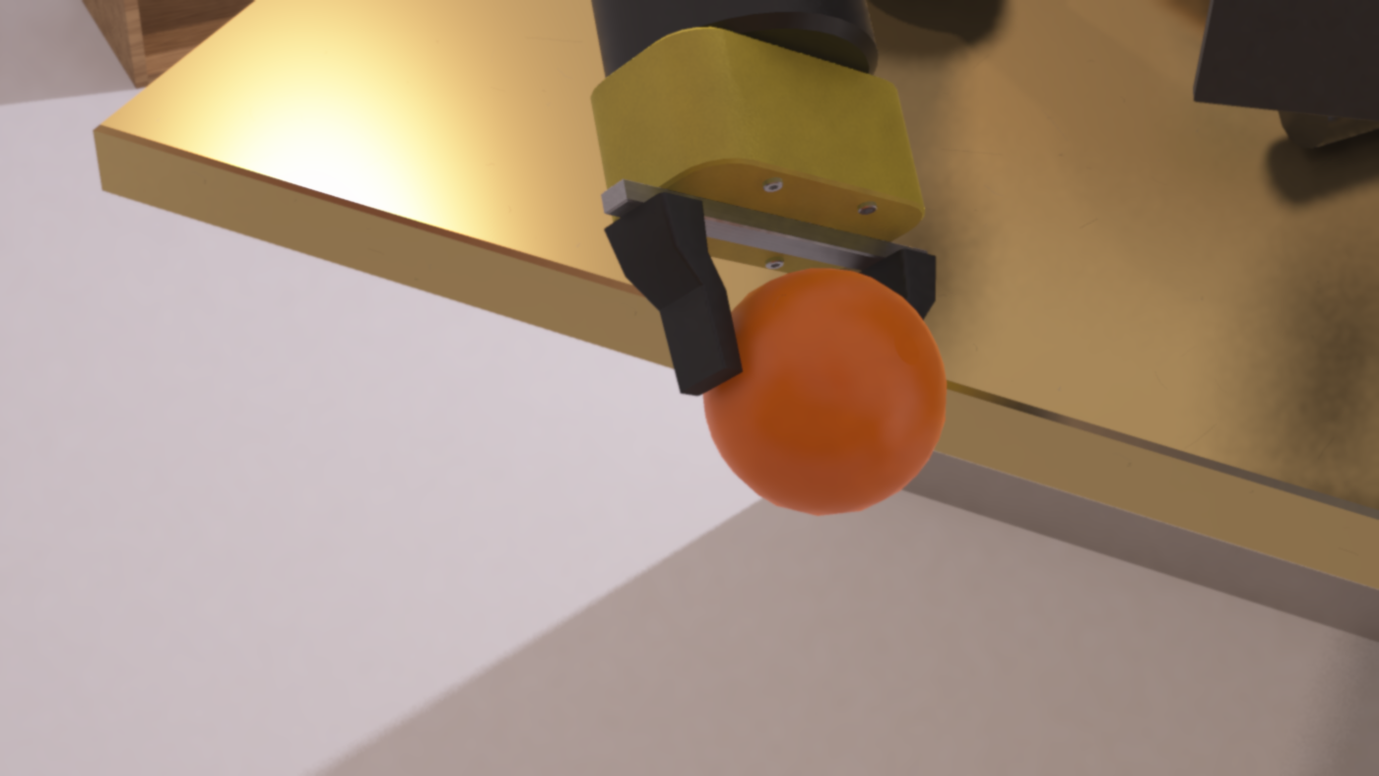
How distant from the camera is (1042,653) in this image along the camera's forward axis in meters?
1.829

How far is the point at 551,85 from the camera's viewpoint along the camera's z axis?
2.771 feet

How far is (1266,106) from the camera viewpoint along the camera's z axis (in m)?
0.695

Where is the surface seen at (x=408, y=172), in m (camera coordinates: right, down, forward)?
(-0.099, -0.076, 0.796)

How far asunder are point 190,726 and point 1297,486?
1.219 metres

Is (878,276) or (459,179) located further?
(459,179)

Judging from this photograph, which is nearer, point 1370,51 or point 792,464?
point 792,464

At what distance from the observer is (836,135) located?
0.569 metres

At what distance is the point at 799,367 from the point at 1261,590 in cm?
142.7

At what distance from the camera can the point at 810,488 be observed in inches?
21.14

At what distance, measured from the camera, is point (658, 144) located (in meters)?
0.549

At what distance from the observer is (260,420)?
2.021 m

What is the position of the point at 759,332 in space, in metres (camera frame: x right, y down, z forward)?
(0.017, -0.013, 0.535)

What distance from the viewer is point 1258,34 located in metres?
0.681

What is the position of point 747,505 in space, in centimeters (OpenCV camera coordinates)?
(5.0, 10.1, 195.5)

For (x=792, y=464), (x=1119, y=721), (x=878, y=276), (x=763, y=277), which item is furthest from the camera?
(x=1119, y=721)

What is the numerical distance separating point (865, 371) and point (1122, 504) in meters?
0.210

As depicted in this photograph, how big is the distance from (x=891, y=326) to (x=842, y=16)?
0.085 meters

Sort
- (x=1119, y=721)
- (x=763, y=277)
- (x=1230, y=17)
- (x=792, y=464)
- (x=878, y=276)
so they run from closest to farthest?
(x=792, y=464) → (x=878, y=276) → (x=1230, y=17) → (x=763, y=277) → (x=1119, y=721)

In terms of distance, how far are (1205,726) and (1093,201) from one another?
106.3 centimetres

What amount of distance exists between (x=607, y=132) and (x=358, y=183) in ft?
0.804

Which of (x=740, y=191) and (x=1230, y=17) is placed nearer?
(x=740, y=191)

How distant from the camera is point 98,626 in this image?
181.6 cm
